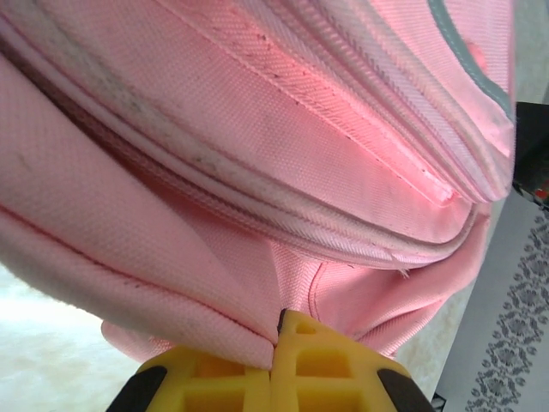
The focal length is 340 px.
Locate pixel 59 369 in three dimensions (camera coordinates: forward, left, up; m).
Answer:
(0.198, 0.124, -0.095)

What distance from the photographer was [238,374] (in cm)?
6.6

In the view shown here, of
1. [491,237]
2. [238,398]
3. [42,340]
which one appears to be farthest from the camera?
[491,237]

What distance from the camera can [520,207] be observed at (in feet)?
2.198

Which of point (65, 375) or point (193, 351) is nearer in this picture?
point (193, 351)

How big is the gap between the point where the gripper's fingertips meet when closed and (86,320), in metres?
0.158

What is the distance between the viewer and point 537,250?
25.03 inches

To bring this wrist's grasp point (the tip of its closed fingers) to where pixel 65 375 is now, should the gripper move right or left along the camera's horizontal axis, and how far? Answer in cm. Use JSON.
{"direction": "left", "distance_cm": 12.3}

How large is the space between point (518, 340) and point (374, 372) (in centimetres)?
74.3

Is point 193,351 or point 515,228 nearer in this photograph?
point 193,351

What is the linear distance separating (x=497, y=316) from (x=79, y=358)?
72.6 cm

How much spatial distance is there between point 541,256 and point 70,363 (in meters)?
0.764

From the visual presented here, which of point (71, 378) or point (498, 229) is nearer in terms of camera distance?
point (71, 378)

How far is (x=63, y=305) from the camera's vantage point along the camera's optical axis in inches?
7.56

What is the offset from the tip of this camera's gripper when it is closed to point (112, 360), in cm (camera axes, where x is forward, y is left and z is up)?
(12.4, 10.2, -6.5)

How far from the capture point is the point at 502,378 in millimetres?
621

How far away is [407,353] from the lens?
1.661 ft

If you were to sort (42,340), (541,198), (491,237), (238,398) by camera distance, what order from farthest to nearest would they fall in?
(491,237) > (541,198) > (42,340) > (238,398)

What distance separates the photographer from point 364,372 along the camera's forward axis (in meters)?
0.063

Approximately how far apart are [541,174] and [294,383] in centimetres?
26.6

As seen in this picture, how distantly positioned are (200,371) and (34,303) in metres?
0.164

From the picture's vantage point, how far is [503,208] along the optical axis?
27.22 inches

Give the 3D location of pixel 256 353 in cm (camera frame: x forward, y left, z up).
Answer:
(6.8, 0.2, -2.9)

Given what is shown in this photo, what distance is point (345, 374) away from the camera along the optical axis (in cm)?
6.7

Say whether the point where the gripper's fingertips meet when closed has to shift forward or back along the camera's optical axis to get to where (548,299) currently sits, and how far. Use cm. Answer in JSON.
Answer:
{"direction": "forward", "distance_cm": 51.2}

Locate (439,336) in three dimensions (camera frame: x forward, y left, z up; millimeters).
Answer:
(577, -294, -219)

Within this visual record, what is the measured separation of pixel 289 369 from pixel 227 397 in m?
0.012
